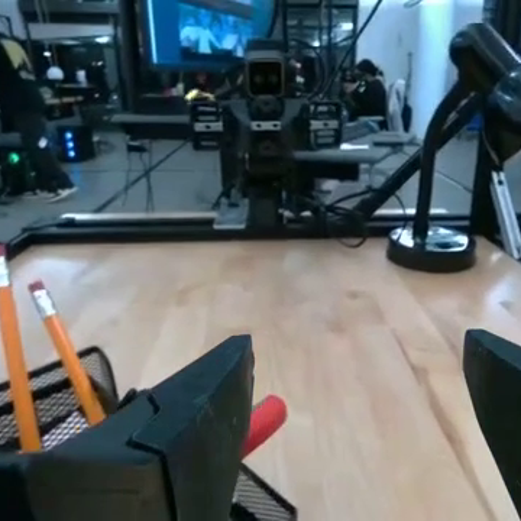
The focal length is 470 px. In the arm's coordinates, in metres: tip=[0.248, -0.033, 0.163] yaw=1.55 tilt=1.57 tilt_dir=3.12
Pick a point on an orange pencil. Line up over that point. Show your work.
Orange pencil: pixel (78, 377)
Going straight down, the gripper lands: below the image
Error right in the image ≈ -0.121 m
Error up in the image ≈ 0.093 m
Image right, in the arm's axes = (cos(yaw), sin(yaw)) = (cos(1.55), sin(1.55)) = (0.021, 1.000)
Image up, in the arm's axes = (-sin(yaw), cos(yaw)) = (-1.000, 0.021)
Move = error right × image right + error up × image up = -0.121 × (0.021, 1.000) + 0.093 × (-1.000, 0.021) = (-0.096, -0.119) m
New position = tip + move = (0.248, -0.033) + (-0.096, -0.119) = (0.152, -0.152) m
Distance to move = √((-0.096)² + (-0.119)²) = 0.153 m
Lined up to begin with (within 0.02 m)? 0.153 ≥ 0.02, so no
